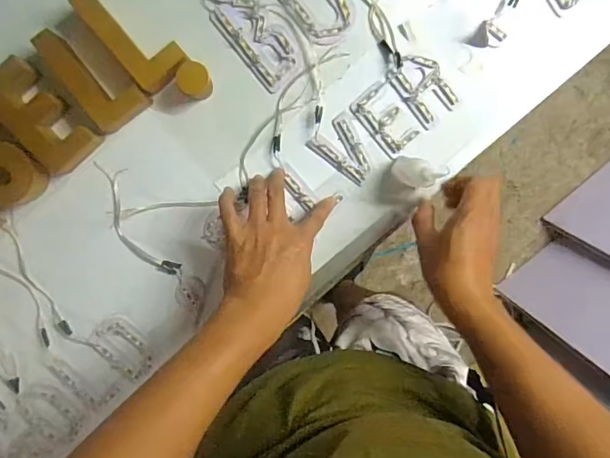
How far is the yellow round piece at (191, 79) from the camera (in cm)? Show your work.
Edge pixels: (193, 60), (193, 99)
True span: about 4.2 cm
Span in pixels = 99 - 60 = 39 px
Focal length: about 460 px
Depth = focal length * true span / span in pixels = 460 * 4.2 / 39 = 49.5 cm
